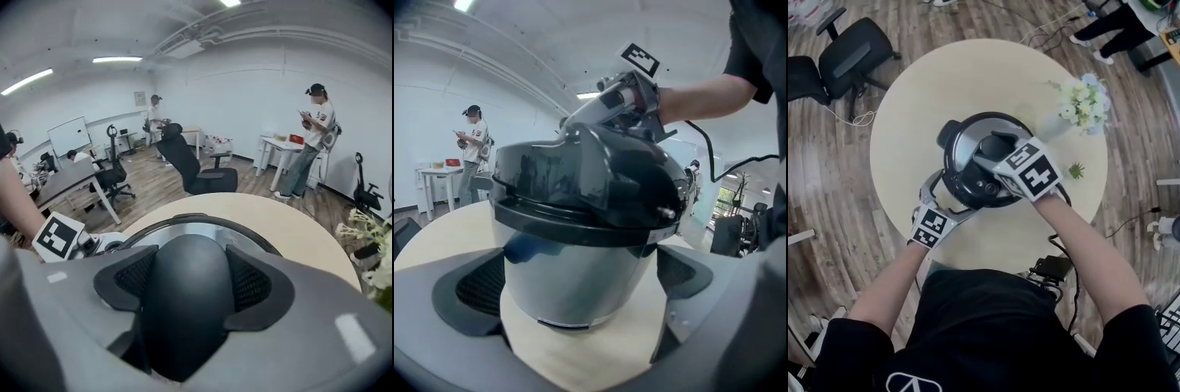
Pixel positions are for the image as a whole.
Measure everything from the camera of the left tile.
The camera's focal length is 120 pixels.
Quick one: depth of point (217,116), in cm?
I'd estimate 261.5 centimetres.
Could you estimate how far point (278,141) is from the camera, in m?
Its depth is about 1.517 metres.
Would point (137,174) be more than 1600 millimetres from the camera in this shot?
Yes.
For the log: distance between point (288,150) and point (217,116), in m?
About 2.094 metres, straight-line.
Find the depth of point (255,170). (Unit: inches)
Roughly 91.5 inches.
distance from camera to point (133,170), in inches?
102.4 inches or so.
